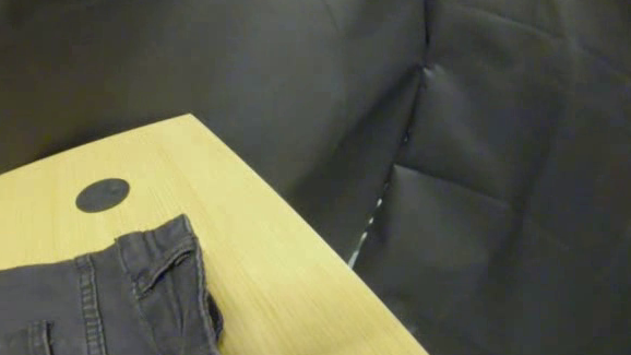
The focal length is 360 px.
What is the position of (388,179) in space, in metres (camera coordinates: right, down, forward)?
(0.145, 0.001, 0.684)

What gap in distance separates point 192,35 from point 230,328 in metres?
0.370

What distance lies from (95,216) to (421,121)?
530 millimetres

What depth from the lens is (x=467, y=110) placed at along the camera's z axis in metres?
0.536

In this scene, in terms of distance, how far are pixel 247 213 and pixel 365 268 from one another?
2.070 ft

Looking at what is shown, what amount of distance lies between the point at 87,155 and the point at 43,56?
14.5 cm

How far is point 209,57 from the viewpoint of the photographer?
0.403 m

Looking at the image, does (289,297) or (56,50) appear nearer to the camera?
(289,297)

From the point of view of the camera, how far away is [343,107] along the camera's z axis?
505 millimetres

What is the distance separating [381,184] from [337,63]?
0.294 metres

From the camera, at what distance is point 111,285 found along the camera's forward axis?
6.51 inches

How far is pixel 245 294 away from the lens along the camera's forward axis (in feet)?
0.601

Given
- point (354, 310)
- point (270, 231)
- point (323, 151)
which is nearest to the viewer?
point (354, 310)

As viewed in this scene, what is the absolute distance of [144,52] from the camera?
352 mm

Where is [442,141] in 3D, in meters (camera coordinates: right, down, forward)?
(0.229, -0.077, 0.589)

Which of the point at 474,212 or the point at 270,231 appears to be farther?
the point at 474,212

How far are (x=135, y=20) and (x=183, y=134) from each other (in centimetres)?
16.7

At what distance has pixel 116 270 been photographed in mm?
176

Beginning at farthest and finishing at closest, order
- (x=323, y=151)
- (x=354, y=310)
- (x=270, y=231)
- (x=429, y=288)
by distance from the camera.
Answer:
(x=429, y=288) > (x=323, y=151) > (x=270, y=231) > (x=354, y=310)

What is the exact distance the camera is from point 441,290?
28.50 inches

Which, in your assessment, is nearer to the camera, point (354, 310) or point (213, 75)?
point (354, 310)

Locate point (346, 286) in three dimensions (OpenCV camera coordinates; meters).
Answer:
(0.021, 0.069, 0.193)

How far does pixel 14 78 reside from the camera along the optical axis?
259mm
